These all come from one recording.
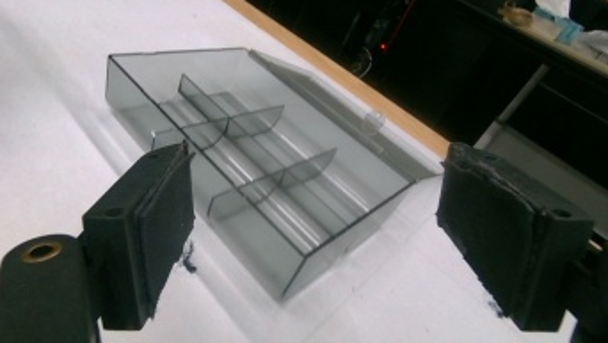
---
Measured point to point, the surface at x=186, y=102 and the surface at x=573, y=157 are 158.5 centimetres apart.
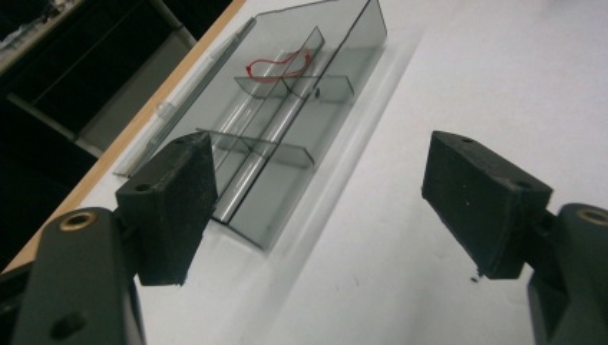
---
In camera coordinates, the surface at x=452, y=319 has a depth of 12.5 centimetres.
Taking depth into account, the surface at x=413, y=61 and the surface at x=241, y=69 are 14.8 centimetres apart.
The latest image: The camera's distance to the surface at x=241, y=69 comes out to 28.1 centimetres.
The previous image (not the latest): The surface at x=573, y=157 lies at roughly 145.7 centimetres from the camera.
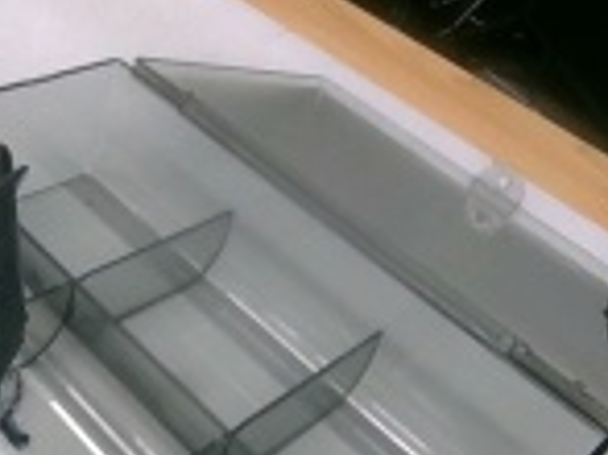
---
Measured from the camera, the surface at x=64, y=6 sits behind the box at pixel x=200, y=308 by 12.5 centimetres.
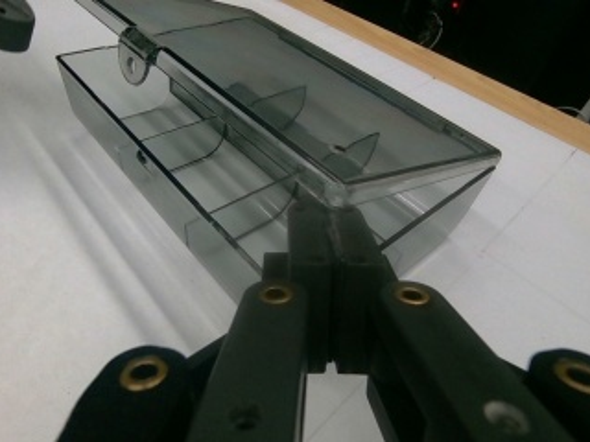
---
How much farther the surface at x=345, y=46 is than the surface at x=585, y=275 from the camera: 15.8 centimetres.
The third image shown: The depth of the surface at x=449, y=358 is 23.5 centimetres.
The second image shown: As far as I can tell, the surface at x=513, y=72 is 17.7 centimetres from the camera.
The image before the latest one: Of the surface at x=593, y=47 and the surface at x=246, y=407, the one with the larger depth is the surface at x=593, y=47.
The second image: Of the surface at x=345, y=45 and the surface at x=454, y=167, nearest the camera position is the surface at x=454, y=167.
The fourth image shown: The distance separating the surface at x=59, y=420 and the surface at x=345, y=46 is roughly 34.5 centimetres.
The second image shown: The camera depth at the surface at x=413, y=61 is 22.1 centimetres.
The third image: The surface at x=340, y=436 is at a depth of 24.6 centimetres.
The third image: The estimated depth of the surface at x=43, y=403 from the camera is 22.7 centimetres.
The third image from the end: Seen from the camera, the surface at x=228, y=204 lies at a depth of 21.8 centimetres.
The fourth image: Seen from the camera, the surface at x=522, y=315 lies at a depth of 18.0 centimetres.
